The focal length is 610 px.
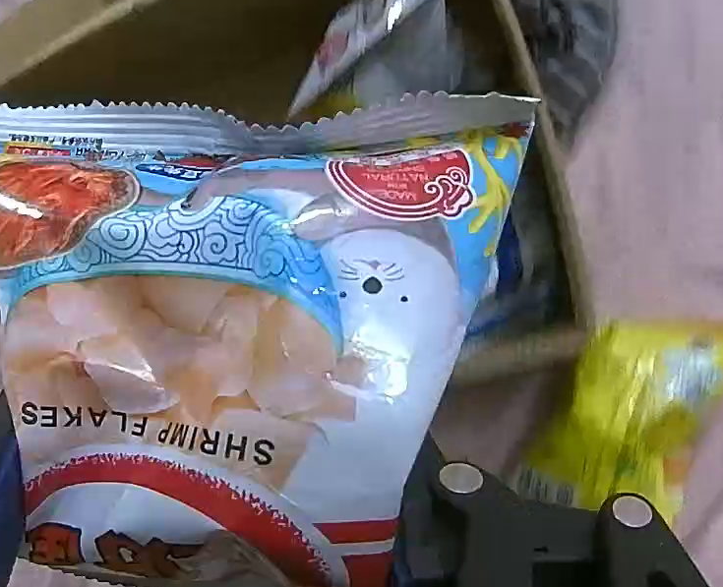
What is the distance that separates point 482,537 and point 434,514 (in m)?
0.010

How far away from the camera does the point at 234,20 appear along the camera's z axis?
0.901 ft

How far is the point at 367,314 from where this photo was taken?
0.087 m

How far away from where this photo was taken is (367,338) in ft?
0.283

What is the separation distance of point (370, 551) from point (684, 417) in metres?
0.180

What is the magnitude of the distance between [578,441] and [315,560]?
0.169 m

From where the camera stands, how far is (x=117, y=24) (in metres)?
0.250

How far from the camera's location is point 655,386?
0.702 feet

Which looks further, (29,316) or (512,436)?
(512,436)

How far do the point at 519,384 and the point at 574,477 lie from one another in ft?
0.207

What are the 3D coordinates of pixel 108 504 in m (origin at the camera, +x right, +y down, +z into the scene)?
(-0.035, 0.032, 0.080)

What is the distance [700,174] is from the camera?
0.266m

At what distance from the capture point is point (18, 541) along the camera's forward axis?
3.07 inches

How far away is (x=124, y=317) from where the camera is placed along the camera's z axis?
8.4cm

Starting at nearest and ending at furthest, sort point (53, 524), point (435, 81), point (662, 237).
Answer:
point (53, 524), point (435, 81), point (662, 237)

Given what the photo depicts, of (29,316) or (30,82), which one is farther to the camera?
(30,82)

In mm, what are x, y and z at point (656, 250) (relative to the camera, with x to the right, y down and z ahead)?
(145, -15, 269)

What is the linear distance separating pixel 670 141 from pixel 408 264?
25.3 centimetres

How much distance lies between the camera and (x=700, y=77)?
27.4 cm

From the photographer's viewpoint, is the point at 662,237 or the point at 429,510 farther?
the point at 662,237

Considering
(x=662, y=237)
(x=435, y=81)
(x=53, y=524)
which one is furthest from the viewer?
(x=662, y=237)

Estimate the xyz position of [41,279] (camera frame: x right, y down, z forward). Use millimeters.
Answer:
(-49, -1, 84)

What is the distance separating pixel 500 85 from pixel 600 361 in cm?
13.7
